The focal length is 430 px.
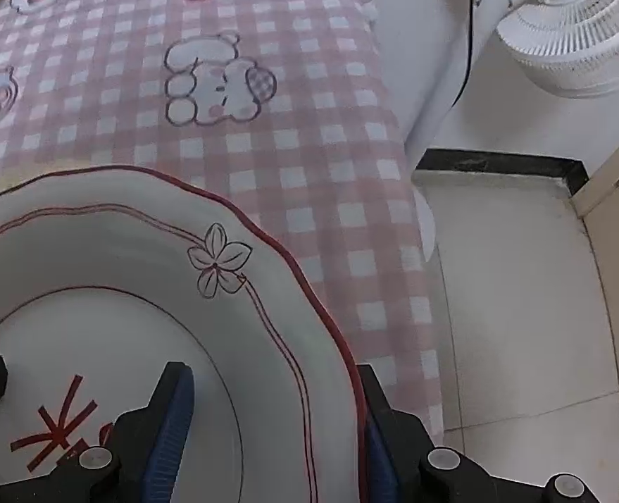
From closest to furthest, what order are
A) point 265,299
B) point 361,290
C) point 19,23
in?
point 265,299, point 361,290, point 19,23

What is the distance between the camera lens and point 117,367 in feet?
0.41

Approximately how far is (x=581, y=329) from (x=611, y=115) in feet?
1.77

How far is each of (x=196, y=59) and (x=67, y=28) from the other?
0.12 meters

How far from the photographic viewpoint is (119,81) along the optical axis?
22.7 cm

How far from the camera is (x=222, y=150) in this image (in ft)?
0.69

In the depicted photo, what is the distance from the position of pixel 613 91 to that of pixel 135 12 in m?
0.46

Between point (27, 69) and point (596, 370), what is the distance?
124.1 centimetres

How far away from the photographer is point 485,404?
2.881 ft

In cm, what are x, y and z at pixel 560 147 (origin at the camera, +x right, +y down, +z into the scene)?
(67.2, -27.6, 99.1)

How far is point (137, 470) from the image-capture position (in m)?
0.07

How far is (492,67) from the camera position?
74.0cm

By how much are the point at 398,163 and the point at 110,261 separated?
0.486ft

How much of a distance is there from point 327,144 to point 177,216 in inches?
4.54

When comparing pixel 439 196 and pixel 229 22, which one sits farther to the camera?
pixel 439 196

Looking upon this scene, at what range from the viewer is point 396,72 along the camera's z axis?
75.4cm

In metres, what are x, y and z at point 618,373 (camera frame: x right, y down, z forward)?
(0.845, 0.314, 0.920)

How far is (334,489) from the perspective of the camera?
8.7cm

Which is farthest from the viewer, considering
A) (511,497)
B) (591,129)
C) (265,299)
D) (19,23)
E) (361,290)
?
(591,129)

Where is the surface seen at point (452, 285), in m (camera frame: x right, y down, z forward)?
(0.337, 0.078, 0.980)

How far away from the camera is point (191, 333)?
0.12m

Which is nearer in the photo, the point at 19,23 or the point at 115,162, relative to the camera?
the point at 115,162

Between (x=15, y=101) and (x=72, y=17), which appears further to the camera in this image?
(x=72, y=17)
